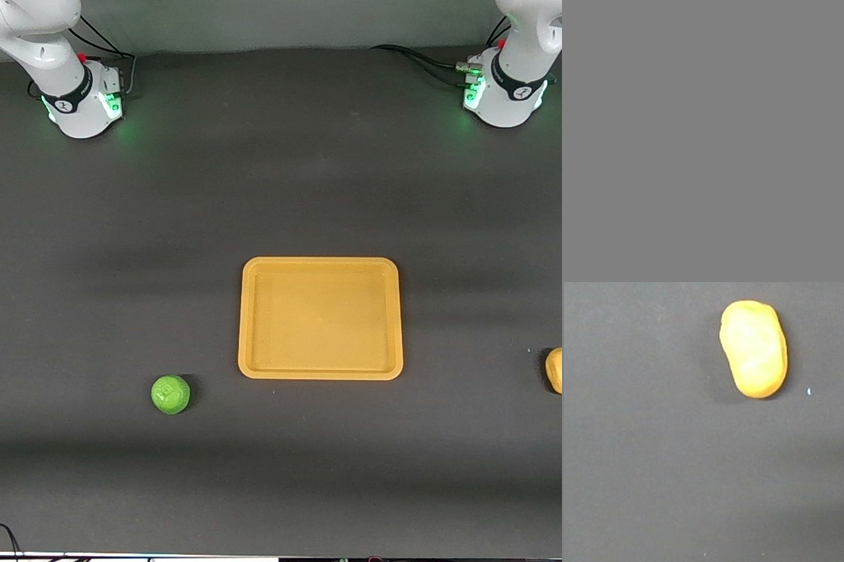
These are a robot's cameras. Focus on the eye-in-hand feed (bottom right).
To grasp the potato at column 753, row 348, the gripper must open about 6.2 cm.
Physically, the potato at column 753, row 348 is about 9.6 cm in length.
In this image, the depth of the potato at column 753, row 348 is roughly 46.3 cm.
